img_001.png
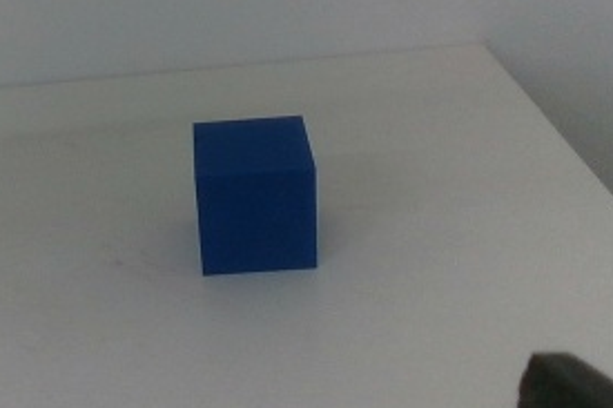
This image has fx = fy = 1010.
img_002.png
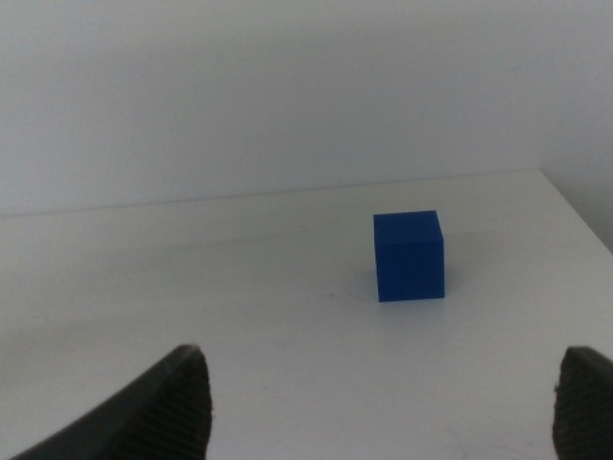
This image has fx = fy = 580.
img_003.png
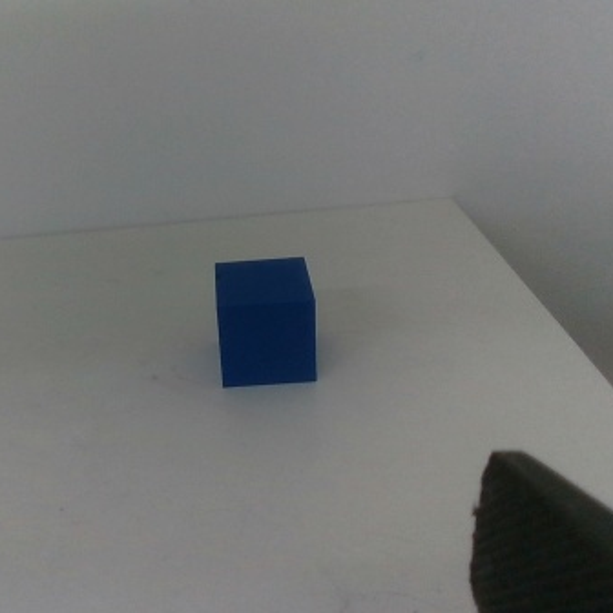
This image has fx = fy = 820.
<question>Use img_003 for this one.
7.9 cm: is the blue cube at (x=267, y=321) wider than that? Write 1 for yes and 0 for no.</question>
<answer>0</answer>
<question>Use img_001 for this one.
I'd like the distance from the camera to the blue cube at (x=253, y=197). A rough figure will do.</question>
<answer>43 cm</answer>
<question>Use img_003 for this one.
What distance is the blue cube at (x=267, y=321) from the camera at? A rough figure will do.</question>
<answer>43 cm</answer>
